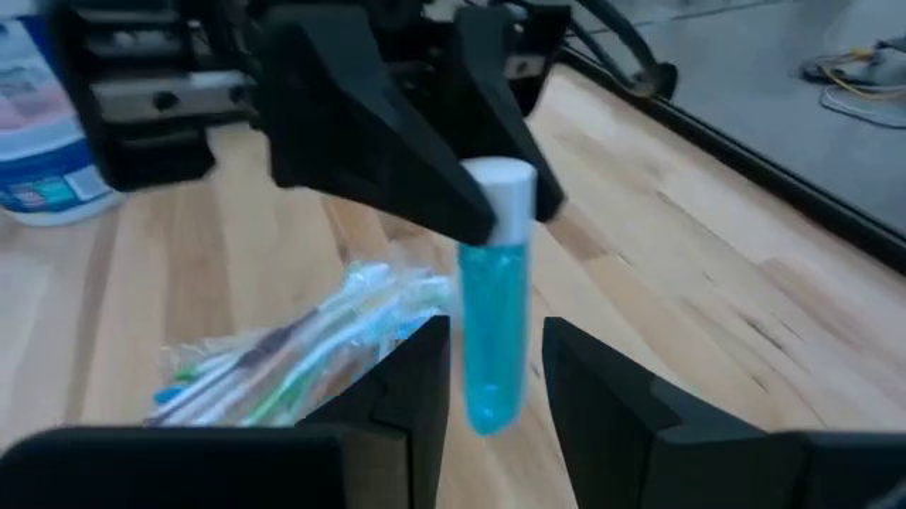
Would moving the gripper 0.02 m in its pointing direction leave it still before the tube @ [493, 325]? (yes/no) Yes.
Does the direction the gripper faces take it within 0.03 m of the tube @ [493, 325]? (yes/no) Yes.
